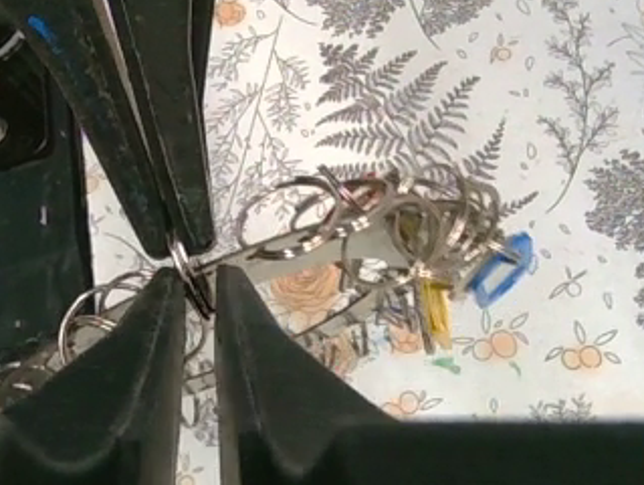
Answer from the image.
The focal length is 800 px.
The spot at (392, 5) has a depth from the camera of 0.457 metres.
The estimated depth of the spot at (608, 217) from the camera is 0.398 metres.
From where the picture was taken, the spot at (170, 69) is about 0.119 metres away.
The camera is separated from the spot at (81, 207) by 0.441 metres.
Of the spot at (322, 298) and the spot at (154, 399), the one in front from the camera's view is the spot at (154, 399).
